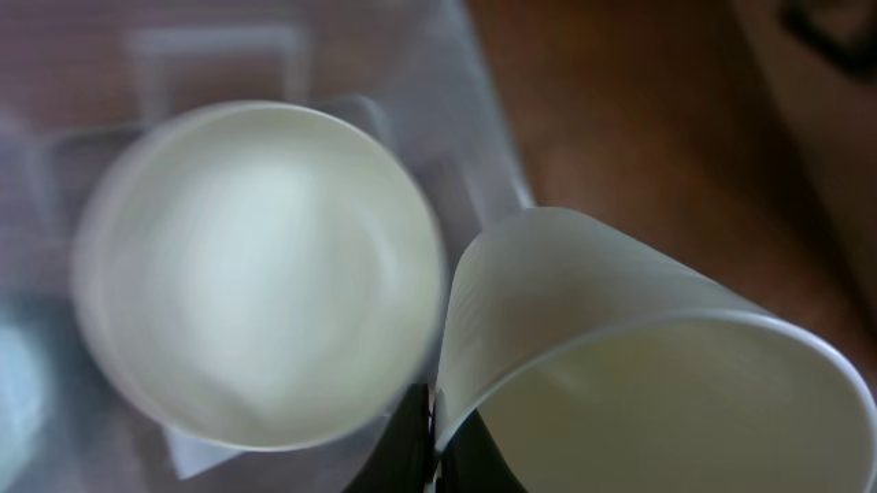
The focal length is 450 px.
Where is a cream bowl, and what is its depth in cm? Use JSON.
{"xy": [261, 274], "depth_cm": 30.3}
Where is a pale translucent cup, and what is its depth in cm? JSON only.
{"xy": [644, 370], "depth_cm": 14.3}
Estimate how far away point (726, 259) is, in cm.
54.5
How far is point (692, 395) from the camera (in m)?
0.131
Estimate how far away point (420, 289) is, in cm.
31.1
